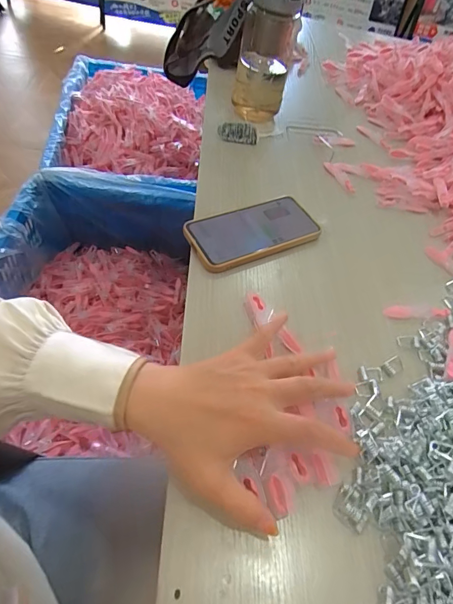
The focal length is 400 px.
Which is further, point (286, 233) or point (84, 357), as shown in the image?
point (286, 233)

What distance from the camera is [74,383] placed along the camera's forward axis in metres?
0.307

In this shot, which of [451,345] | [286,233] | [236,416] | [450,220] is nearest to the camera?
[236,416]

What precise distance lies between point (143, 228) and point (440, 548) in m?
0.919

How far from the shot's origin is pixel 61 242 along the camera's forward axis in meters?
1.050

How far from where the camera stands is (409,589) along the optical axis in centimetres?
28.5

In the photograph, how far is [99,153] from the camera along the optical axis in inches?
42.05

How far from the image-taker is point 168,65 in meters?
0.813

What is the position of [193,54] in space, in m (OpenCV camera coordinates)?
(-0.066, -0.498, 0.780)

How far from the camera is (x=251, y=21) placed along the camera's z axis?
1.797 feet

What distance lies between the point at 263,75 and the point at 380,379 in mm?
470

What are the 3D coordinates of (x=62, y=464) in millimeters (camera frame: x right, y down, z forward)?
(-195, 193, 514)

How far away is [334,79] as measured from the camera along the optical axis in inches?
30.52

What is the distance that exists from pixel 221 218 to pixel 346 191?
201 millimetres

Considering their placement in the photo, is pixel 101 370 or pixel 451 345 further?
pixel 451 345

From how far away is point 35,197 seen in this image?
0.939 metres

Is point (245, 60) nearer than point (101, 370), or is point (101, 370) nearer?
point (101, 370)

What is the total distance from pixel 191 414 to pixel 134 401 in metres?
0.042

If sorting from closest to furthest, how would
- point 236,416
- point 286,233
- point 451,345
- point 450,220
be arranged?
point 236,416, point 451,345, point 286,233, point 450,220

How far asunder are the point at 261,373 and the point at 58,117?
3.535 ft

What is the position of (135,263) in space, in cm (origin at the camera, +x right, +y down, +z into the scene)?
(-23.8, -10.3, 107.0)

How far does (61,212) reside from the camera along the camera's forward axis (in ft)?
3.258

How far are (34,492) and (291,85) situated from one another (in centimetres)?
75.6
